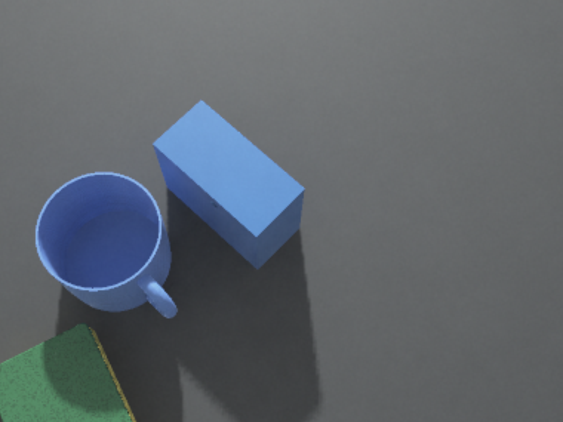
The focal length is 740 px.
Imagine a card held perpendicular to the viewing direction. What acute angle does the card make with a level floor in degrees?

21°

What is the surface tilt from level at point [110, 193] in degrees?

89°

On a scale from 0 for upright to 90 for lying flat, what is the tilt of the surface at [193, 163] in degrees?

90°

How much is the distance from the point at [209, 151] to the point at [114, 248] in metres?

0.11 m

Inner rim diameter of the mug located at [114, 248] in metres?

0.08 m

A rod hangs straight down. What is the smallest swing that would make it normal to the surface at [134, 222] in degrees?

1°

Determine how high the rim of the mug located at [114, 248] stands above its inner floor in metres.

0.06 m

